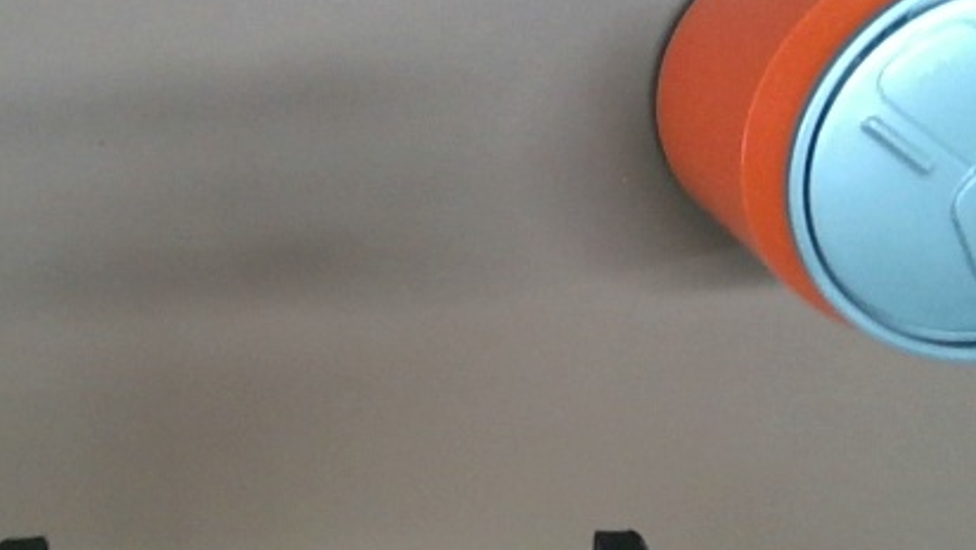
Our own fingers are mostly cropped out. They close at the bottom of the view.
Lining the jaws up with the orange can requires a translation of 21.5 centimeters right and 7.6 centimeters up.
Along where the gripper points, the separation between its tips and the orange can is 20.4 centimeters.
